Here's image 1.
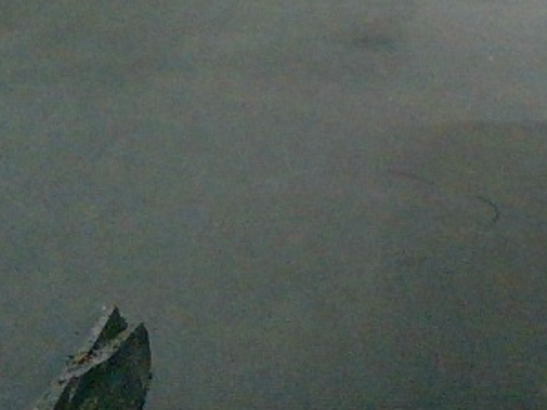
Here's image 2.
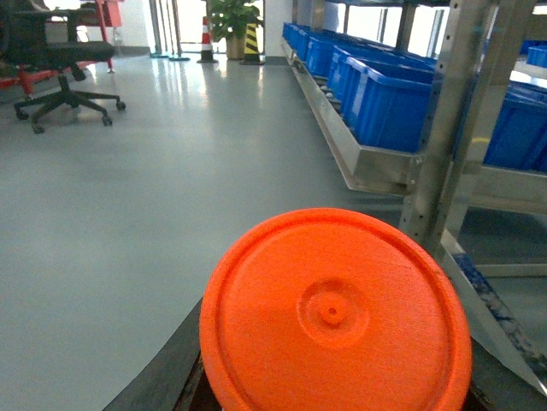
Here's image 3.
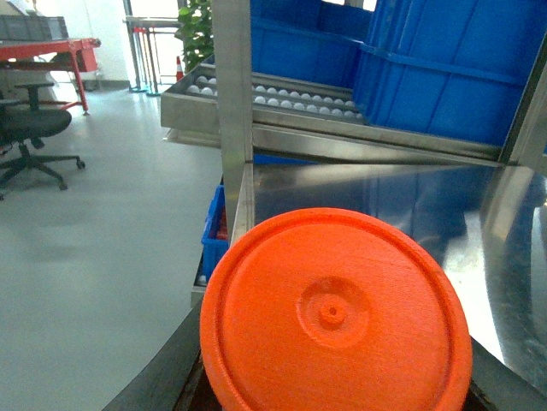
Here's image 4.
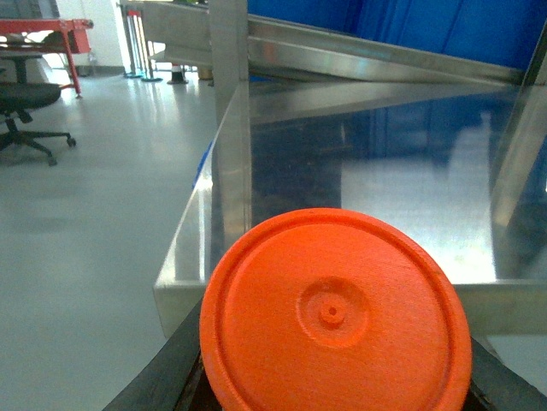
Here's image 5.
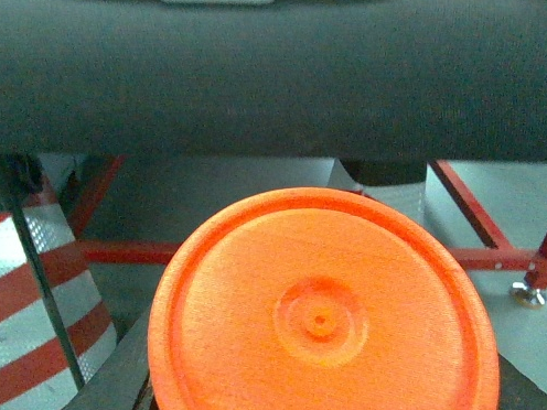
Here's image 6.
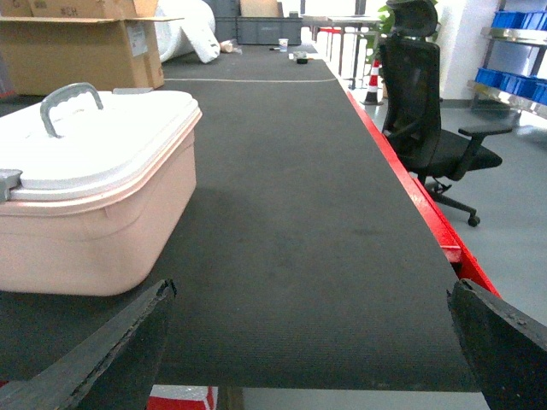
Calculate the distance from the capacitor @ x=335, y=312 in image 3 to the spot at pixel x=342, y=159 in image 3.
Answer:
about 72.2 cm
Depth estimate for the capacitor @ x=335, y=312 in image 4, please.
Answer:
about 6.4 cm
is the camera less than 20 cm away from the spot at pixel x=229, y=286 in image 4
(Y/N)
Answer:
Y
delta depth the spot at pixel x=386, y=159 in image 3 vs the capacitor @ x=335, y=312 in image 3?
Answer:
about 70.2 cm
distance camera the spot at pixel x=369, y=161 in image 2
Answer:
about 79.2 cm
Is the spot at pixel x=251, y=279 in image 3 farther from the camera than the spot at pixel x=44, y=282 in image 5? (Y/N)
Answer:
N
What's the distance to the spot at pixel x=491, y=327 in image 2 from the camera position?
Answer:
about 58.4 cm
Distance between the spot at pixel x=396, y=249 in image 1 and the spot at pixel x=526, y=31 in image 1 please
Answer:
about 43.3 cm
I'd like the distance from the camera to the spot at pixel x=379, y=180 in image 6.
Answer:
about 65.4 cm
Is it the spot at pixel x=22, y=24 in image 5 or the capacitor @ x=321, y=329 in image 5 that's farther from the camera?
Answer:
the spot at pixel x=22, y=24 in image 5
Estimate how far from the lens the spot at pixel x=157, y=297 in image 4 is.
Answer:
about 18.8 cm
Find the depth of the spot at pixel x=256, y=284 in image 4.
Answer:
about 6.6 cm
